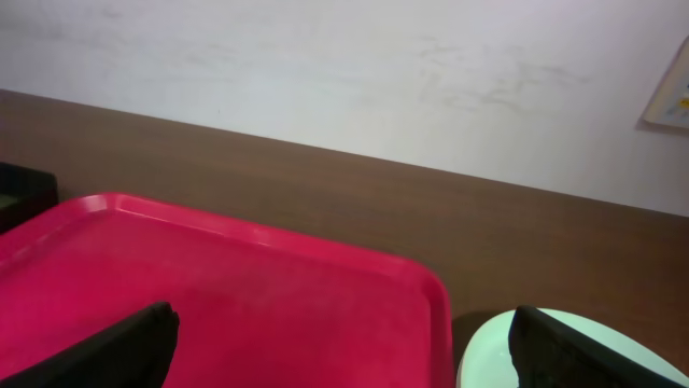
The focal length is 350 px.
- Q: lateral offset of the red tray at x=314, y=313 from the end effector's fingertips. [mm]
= 24 left
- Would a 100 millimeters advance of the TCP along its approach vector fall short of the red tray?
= yes
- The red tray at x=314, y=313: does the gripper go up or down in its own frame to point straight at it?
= down
